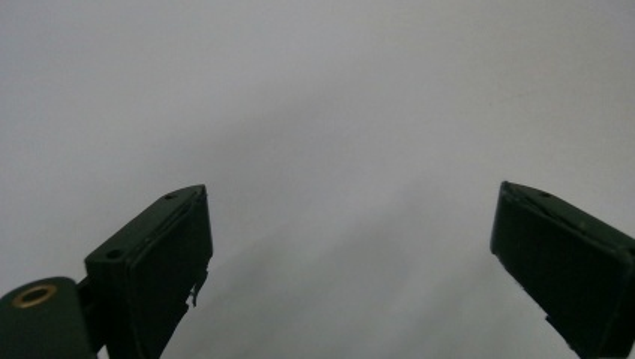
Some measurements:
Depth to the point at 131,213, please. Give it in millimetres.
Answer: 133 millimetres.
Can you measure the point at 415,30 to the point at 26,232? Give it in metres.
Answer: 0.221 metres.
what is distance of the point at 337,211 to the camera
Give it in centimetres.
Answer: 13.6 centimetres.
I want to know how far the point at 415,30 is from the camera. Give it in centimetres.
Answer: 20.0 centimetres.
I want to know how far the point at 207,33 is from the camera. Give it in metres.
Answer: 0.193 metres.
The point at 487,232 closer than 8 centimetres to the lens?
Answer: No.
